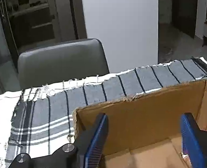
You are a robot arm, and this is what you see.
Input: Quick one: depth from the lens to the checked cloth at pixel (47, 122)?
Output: around 442 mm
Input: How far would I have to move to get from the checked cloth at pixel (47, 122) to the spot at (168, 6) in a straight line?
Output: around 3362 mm
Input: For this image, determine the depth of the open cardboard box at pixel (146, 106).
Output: around 256 mm
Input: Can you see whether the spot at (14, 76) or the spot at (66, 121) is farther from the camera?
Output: the spot at (14, 76)
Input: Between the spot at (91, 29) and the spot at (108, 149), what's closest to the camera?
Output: the spot at (108, 149)
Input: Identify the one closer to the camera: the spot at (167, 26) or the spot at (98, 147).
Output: the spot at (98, 147)
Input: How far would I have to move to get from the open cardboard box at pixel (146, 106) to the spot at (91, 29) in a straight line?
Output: around 1111 mm
